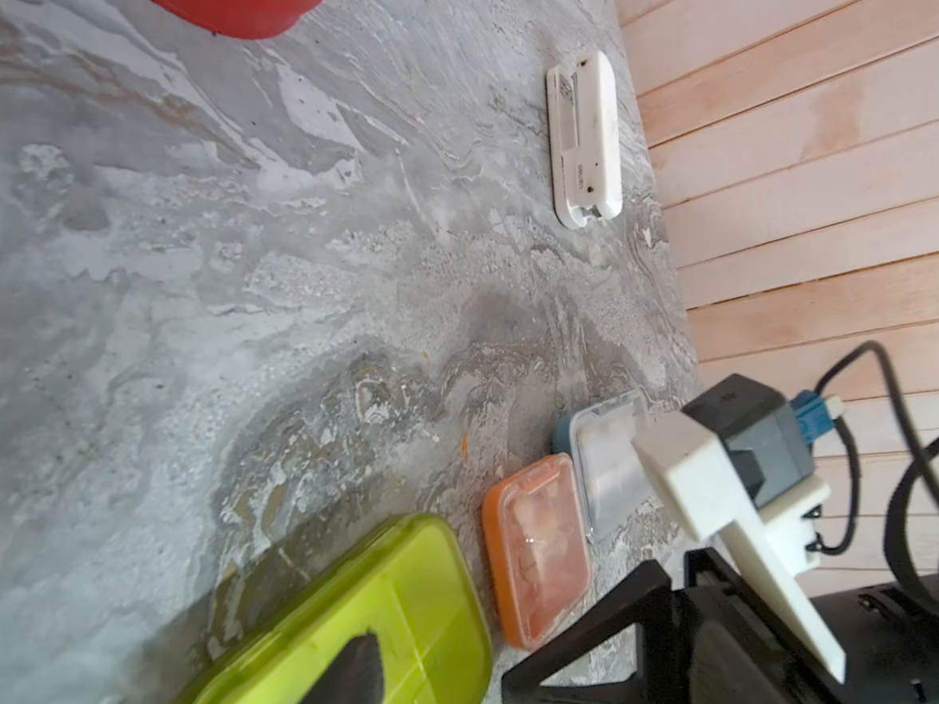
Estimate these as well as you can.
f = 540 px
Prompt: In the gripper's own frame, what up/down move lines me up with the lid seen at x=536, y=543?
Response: 3.8 inches down.

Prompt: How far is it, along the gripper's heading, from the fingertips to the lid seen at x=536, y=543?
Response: 4.6 inches.

